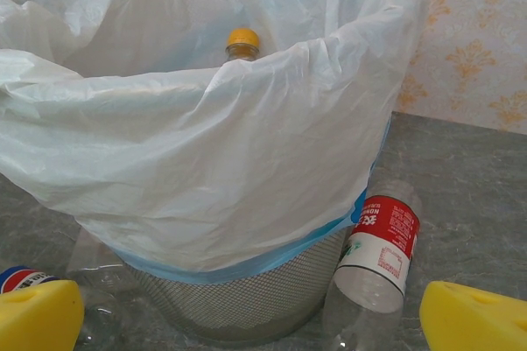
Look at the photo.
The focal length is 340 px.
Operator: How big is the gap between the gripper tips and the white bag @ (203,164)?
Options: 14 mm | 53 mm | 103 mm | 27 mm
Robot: 53 mm
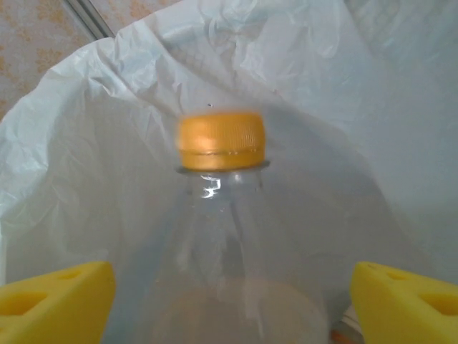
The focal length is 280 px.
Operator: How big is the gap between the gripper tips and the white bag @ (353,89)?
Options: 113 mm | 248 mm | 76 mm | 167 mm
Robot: 76 mm
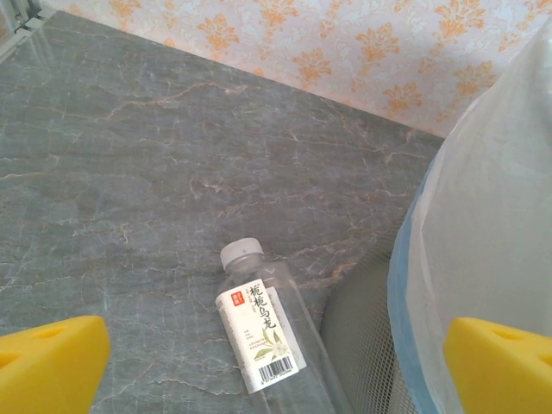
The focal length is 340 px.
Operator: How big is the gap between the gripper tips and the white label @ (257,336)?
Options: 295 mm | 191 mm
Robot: 191 mm
